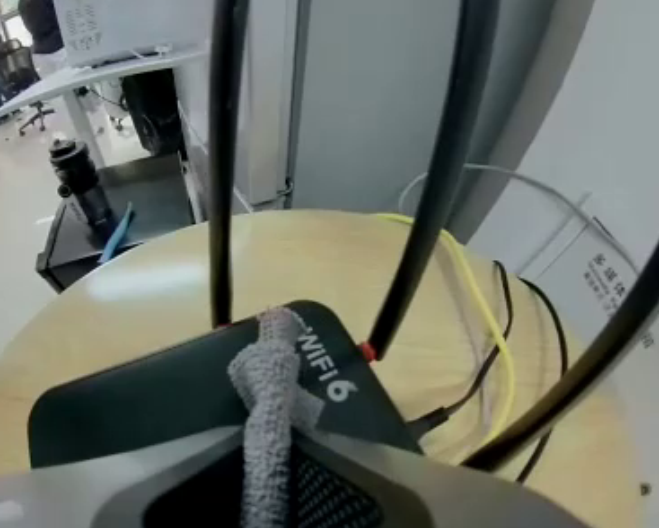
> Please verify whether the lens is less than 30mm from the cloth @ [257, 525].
no
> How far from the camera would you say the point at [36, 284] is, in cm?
Maybe 91.8cm.
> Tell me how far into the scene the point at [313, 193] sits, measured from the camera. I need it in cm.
Close to 37.1cm.
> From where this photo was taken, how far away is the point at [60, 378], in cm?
About 11.6cm from the camera.
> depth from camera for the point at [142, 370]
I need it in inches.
4.0in from the camera.
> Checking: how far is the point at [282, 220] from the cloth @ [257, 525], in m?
0.236m or so.
